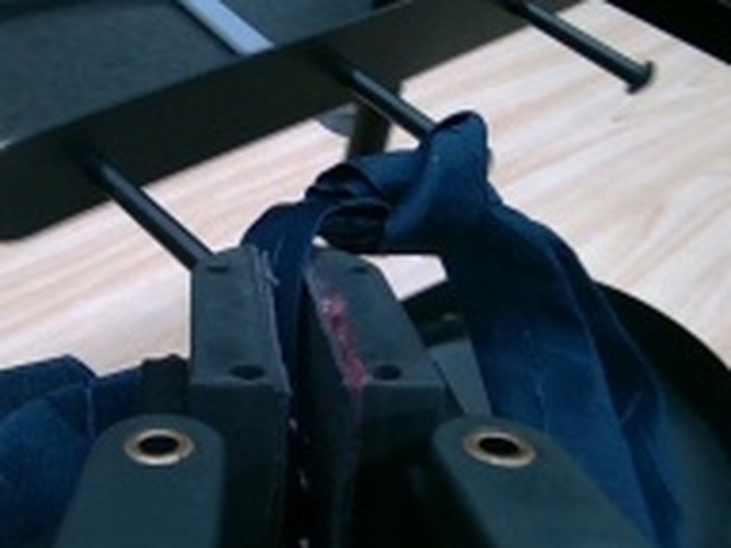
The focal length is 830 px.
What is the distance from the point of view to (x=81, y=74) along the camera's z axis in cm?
149.6

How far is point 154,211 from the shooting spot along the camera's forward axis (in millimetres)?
143

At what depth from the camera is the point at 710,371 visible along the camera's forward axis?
0.370 meters

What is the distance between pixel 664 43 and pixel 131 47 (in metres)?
1.214

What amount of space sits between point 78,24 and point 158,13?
0.172m

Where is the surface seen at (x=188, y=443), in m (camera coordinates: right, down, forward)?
(-0.016, 0.015, 0.071)

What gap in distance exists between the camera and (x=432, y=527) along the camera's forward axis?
0.074 m

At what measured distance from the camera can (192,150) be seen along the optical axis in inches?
6.53

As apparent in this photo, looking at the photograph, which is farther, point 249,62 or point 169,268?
point 169,268

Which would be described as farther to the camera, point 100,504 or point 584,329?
point 584,329

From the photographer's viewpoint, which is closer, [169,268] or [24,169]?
[24,169]

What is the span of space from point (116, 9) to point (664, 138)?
1.417 meters

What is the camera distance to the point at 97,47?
156.2cm

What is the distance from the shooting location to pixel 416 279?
41.1cm

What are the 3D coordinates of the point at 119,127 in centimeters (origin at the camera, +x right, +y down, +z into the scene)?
(-4.5, -2.7, 14.7)

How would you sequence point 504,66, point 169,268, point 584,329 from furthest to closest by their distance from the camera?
point 504,66
point 169,268
point 584,329

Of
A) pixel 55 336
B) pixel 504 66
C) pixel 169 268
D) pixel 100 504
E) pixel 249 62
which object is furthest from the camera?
pixel 504 66

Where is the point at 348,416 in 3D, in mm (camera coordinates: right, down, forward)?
(-2, 14, 81)

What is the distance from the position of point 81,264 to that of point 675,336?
26.2cm

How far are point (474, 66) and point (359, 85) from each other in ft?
1.250

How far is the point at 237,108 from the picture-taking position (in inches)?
6.69

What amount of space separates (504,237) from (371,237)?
0.069 ft

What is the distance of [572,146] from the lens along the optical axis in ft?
1.664
